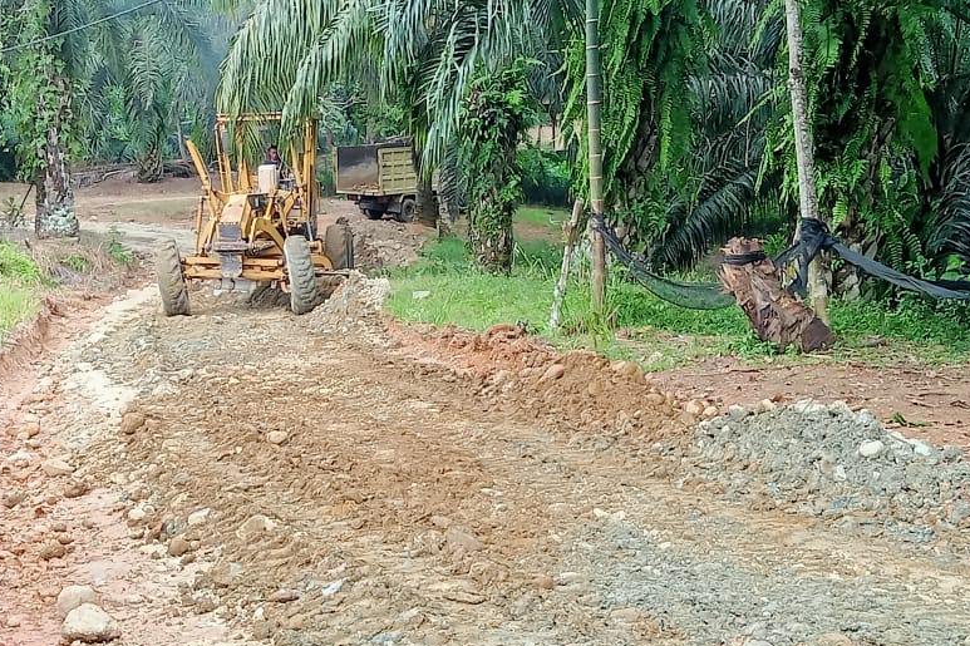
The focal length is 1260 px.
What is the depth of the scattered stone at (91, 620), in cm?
611.3
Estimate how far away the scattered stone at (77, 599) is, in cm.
650.4
